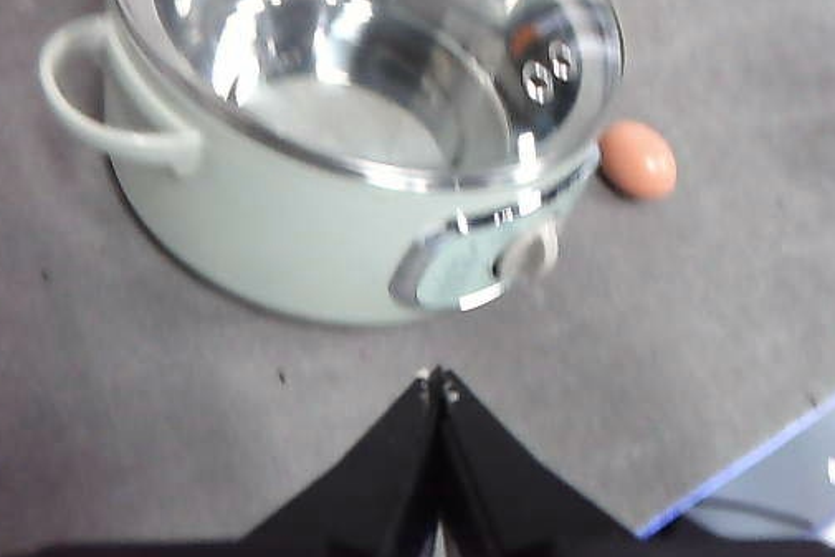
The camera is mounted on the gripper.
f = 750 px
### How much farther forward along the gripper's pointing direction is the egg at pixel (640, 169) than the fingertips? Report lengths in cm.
~37.3 centimetres

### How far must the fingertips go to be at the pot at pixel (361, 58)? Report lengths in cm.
~37.2 centimetres

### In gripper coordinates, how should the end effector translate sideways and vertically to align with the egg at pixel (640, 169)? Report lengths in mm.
136 millimetres right and 56 millimetres down

